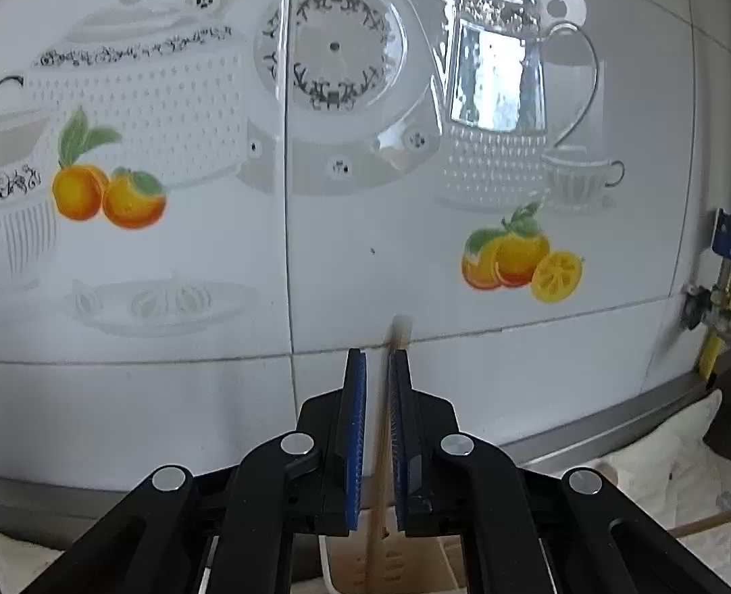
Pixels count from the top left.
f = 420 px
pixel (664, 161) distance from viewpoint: 255 mm.
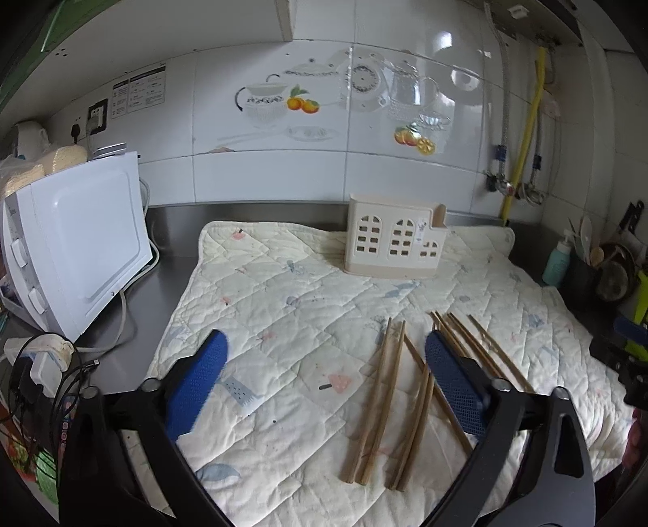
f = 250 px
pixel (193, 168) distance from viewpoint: 460 mm.
